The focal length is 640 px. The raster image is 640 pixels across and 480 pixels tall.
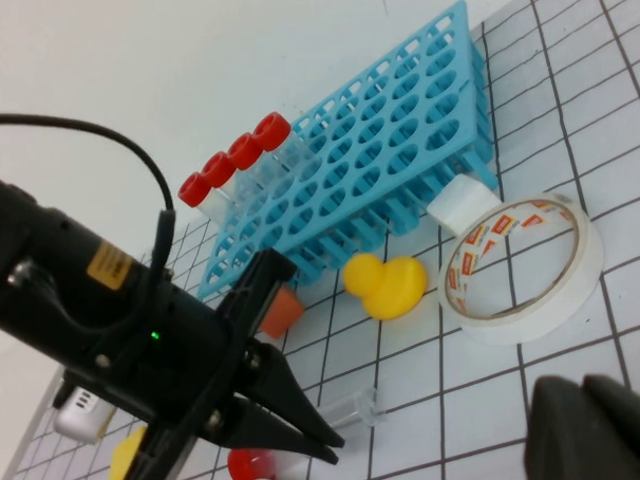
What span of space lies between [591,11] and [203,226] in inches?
17.98

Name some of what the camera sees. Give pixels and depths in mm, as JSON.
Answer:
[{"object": "yellow duck", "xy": [386, 283], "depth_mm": 408}]

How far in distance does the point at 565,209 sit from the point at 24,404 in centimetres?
69.9

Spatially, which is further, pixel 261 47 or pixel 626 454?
pixel 261 47

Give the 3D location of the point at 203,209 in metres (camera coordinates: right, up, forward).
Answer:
(-0.104, 0.027, 0.569)

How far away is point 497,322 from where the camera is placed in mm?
338

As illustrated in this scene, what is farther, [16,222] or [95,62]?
[95,62]

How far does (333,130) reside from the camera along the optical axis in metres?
0.543

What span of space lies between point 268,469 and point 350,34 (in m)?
0.407

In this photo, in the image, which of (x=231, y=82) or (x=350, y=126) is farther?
(x=231, y=82)

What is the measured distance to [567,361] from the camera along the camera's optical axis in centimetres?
31.3

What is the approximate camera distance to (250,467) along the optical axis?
40.7 centimetres

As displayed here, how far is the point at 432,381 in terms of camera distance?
36.2 centimetres

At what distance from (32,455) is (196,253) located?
10.82 inches

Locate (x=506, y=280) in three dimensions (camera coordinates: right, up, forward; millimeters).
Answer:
(108, -24, 372)

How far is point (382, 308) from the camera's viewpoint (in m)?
0.409

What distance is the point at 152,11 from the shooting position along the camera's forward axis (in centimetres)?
62.3

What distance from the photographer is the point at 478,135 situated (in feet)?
1.446
